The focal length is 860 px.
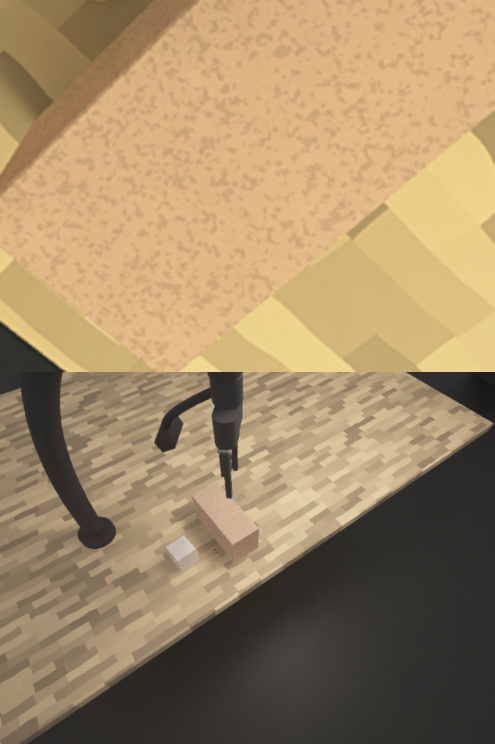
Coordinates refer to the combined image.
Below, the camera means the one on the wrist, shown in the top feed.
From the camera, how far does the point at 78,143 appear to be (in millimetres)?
226

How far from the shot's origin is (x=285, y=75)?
8.65 inches

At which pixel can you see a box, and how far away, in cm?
[314, 61], 21.8 cm

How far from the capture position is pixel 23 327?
34.9 centimetres

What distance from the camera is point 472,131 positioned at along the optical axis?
12.51 inches

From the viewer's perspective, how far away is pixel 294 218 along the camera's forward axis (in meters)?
0.236
